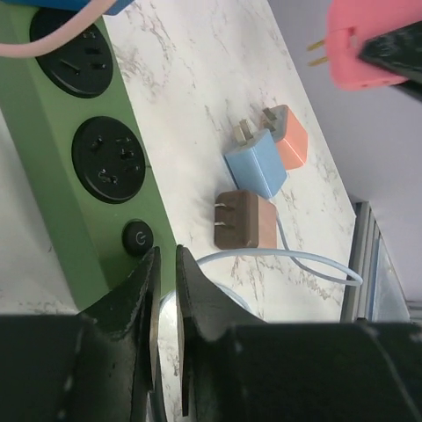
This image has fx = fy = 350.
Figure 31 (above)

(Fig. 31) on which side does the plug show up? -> right
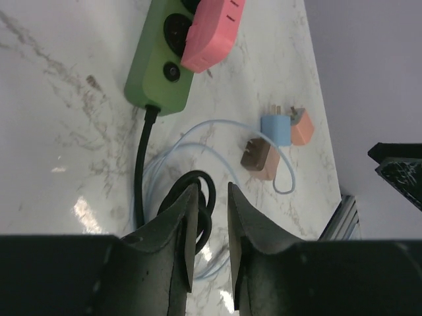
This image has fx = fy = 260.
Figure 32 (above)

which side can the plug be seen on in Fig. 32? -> right
